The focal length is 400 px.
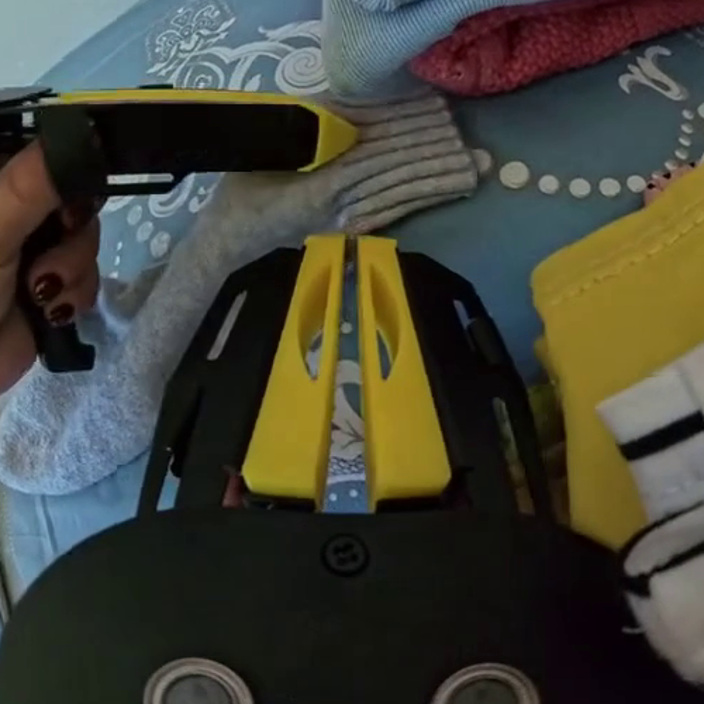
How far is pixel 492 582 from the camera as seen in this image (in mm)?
50

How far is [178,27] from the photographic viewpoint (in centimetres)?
28.9

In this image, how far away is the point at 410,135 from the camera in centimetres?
16.4

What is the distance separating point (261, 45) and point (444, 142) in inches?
7.91

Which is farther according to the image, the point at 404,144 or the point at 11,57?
the point at 11,57

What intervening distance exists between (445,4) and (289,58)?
6.82 inches

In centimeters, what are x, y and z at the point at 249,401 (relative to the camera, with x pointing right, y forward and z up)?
(-1.9, 7.5, -1.0)

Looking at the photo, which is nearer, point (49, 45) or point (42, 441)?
point (42, 441)

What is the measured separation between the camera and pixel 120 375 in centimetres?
19.3

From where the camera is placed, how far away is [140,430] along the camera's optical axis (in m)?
0.200

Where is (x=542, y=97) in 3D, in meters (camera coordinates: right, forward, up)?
(0.107, 0.169, 0.131)

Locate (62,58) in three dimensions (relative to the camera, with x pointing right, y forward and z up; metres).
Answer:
(-0.432, 0.369, 0.394)

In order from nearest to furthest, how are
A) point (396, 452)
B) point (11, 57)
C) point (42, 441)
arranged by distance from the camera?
point (396, 452) < point (42, 441) < point (11, 57)

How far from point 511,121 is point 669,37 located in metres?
0.141

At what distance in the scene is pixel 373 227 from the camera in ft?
0.574

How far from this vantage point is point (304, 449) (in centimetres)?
7.0

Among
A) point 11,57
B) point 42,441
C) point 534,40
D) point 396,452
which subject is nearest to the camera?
point 396,452

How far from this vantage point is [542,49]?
0.149 metres

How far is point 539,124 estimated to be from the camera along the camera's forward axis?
0.550 feet

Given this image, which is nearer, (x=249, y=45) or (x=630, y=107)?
(x=630, y=107)

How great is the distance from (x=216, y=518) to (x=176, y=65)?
0.380 meters

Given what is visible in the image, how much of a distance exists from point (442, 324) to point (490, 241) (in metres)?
0.100

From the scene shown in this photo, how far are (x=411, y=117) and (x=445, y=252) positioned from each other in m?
0.068
